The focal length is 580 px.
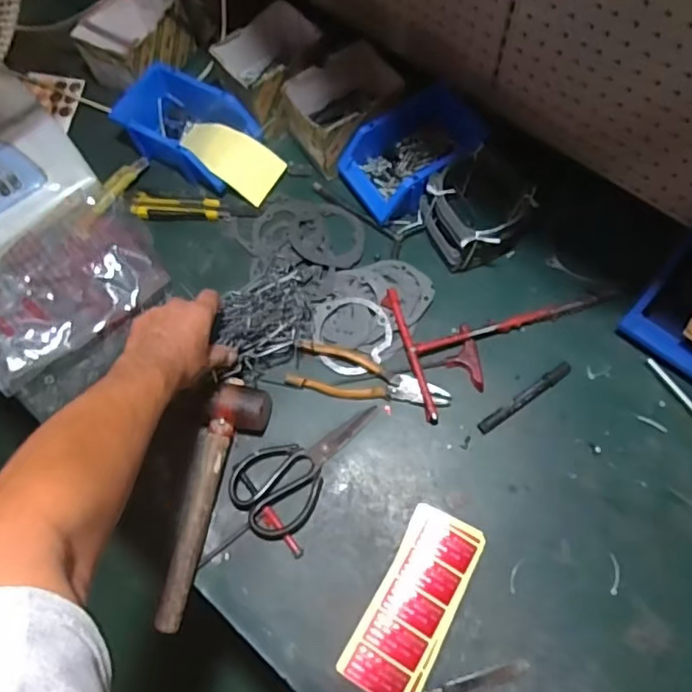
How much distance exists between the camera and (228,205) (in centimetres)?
82.9

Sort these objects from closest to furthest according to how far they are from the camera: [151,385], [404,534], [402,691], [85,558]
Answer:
[85,558] → [151,385] → [402,691] → [404,534]

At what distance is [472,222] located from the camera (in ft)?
2.636

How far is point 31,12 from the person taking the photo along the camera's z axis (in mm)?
1020

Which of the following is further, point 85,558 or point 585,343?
point 585,343

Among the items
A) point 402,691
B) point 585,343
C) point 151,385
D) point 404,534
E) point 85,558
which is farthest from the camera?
point 585,343

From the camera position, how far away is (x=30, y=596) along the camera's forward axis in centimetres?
26.0

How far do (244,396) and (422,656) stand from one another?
34.2 centimetres

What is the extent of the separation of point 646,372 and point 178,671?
3.565 ft

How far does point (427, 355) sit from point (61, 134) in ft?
2.081

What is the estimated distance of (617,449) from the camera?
68.3 cm

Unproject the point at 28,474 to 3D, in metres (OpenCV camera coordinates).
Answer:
(-0.185, 0.075, 0.339)

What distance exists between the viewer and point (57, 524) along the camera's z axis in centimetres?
31.8

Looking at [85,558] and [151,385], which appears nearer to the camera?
[85,558]

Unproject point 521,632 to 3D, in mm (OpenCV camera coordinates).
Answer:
(187, 303, 616)

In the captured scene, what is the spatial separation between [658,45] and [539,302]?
1.020ft

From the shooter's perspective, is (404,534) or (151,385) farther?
(404,534)

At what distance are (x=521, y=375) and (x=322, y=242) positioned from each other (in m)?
0.316

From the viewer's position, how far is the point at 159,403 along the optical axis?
0.486 metres

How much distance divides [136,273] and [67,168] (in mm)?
233

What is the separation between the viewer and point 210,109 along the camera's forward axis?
2.792 feet

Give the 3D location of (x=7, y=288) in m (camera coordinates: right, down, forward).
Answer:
(-0.407, -0.069, 0.699)

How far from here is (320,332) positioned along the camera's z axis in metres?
0.751
